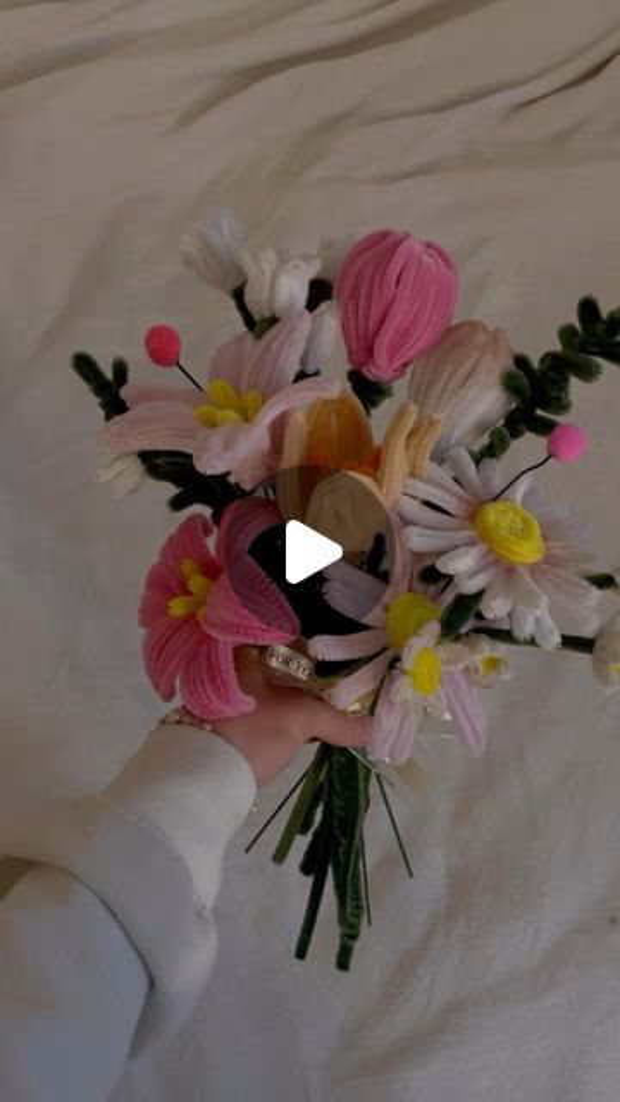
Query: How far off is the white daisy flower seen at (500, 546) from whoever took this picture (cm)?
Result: 81.3 centimetres
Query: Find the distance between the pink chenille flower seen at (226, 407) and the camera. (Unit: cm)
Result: 84.4 centimetres
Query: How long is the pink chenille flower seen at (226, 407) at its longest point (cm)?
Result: 10.8 centimetres
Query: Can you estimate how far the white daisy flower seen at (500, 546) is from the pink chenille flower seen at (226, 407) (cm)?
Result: 14.7 centimetres
